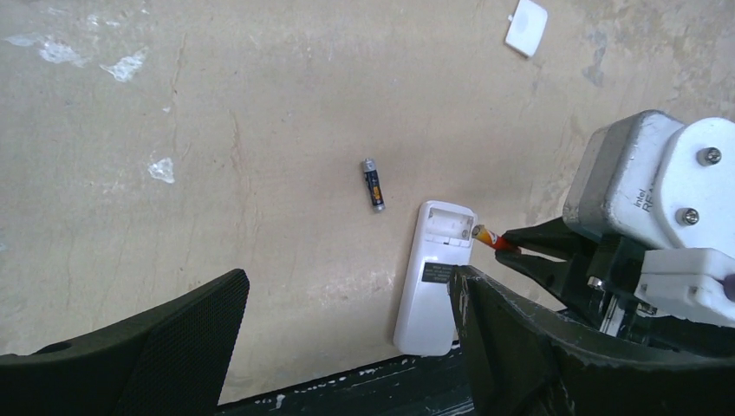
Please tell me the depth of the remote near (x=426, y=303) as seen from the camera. Around 0.317 meters
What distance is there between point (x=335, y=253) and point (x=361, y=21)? Around 0.188 meters
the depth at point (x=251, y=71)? Around 0.270 meters
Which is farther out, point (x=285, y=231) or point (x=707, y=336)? Point (x=285, y=231)
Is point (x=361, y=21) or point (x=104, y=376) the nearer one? Point (x=104, y=376)
